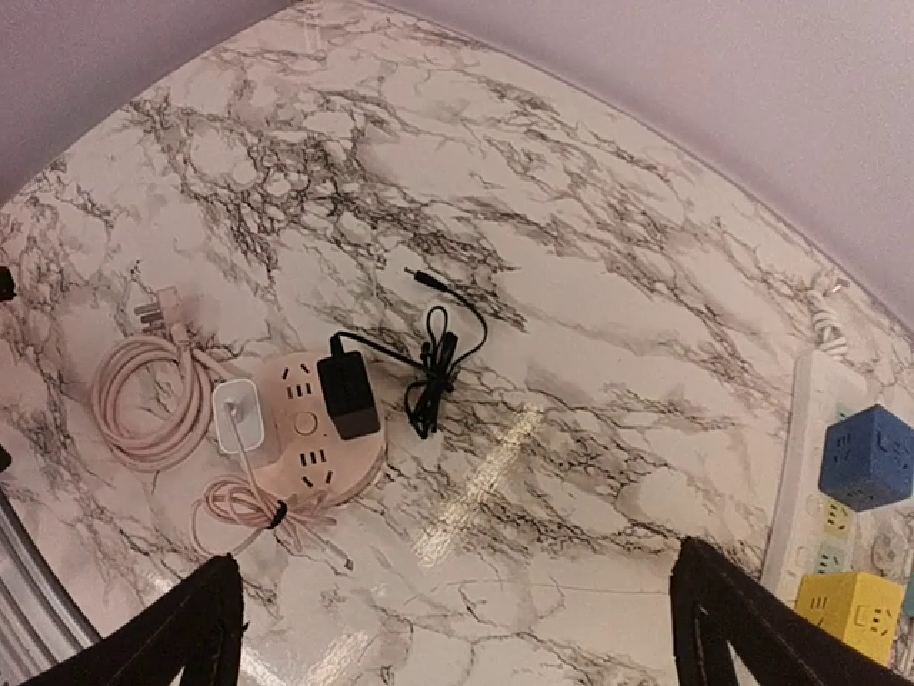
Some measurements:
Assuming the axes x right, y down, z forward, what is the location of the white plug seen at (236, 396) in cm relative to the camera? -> [-11.8, 3.2, 26.0]
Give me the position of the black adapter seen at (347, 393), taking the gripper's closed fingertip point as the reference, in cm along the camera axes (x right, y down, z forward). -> [-5.3, -2.3, 16.7]
